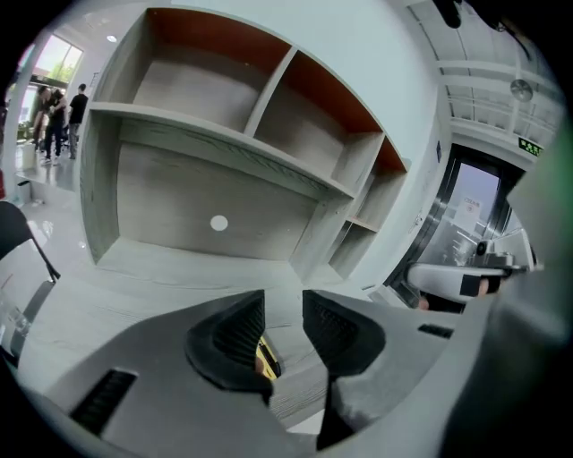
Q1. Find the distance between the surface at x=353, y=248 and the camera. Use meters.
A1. About 0.586 meters.

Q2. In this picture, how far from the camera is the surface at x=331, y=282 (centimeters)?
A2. Depth: 53.1 centimeters.

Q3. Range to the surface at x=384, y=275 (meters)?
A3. The depth is 1.571 meters.

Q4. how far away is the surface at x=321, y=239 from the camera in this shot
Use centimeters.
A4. Approximately 42.8 centimeters.

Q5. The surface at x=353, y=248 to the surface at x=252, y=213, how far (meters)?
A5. Roughly 0.479 meters in a straight line.

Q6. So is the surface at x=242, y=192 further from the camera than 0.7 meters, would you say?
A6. No

